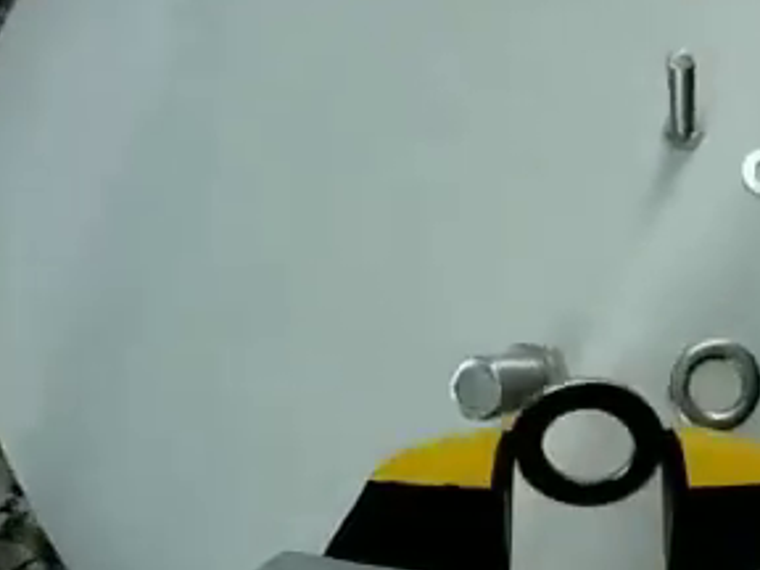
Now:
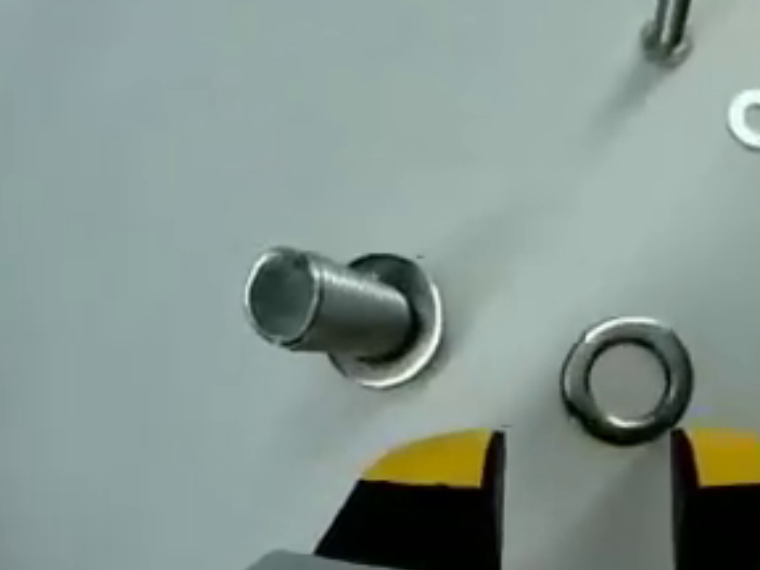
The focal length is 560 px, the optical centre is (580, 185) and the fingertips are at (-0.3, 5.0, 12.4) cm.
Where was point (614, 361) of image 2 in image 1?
[703, 374]
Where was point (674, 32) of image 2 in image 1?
[687, 125]
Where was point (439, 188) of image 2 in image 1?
[535, 282]
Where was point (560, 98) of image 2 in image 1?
[612, 195]
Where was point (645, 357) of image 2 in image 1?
[724, 367]
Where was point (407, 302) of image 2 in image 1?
[538, 365]
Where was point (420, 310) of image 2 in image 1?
[550, 371]
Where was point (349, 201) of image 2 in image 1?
[467, 305]
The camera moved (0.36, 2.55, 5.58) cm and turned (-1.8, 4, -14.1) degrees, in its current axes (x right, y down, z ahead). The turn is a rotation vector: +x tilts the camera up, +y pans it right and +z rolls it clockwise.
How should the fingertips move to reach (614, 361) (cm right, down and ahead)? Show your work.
In image 1: (703, 374)
Lens distortion: too large to triangulate
Depth ≈ 15.1 cm
Right of the camera ≈ 0.9 cm
Down from the camera ≈ 4.9 cm
From the fingertips = (right, down, depth) − fingertips = (0.9, 4.9, 15.1) − (-0.3, 5.0, 12.4) = (1.2, -0.1, 2.7) cm
If I closed now, would that point be between the fingertips? no
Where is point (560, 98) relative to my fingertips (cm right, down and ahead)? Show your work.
In image 1: (612, 195)
Lens distortion: small
With the camera's turn undone = (612, 195) rotated by (1.8, -4, 14.1) degrees = (572, 180)
Disparity in y = 180 − 98 = 82 px
Pixels from centre = 180 − 185 = -5 px
Depth = (focal length × move down − pixels from centre × move ahead) / disparity = (560 × 2.55 − (-5) × 5.58) / 82 = (1428 − (-27.9)) / 82 = 1455.9 / 82 = 17.8 cm
Right of the camera = (x − centre x) × depth / focal length = (560 − 580) × 17.8 / 560 = -0.6 cm
Down from the camera = (y − centre y) × depth / focal length = (98 − 185) × 17.8 / 560 = -2.8 cm
From the fingertips = (right, down, depth) − fingertips = (-0.6, -2.8, 17.8) − (-0.3, 5.0, 12.4) = (-0.3, -7.8, 5.4) cm
If I closed now, would that point be between the fingertips? no
